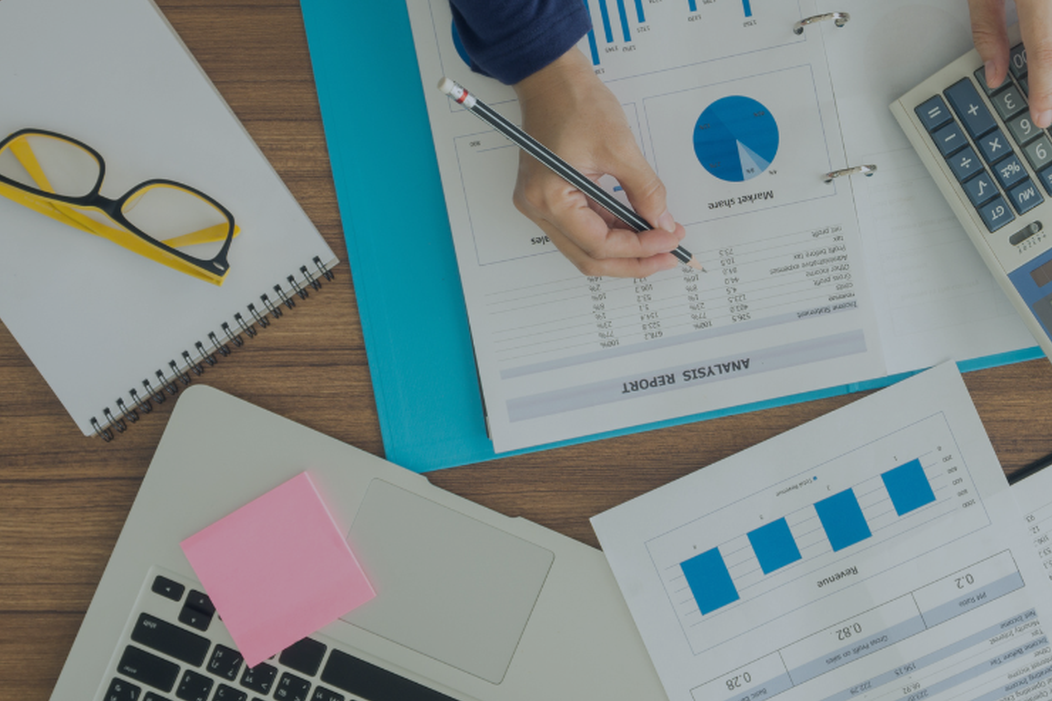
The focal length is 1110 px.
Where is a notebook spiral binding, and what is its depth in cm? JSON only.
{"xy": [209, 351], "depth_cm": 58.5}
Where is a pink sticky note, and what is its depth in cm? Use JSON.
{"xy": [277, 569], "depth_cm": 57.7}
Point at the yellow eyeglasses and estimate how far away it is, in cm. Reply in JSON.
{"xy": [81, 202], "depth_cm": 57.0}
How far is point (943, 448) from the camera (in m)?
0.581
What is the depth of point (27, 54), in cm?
58.0
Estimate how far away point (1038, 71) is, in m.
0.545
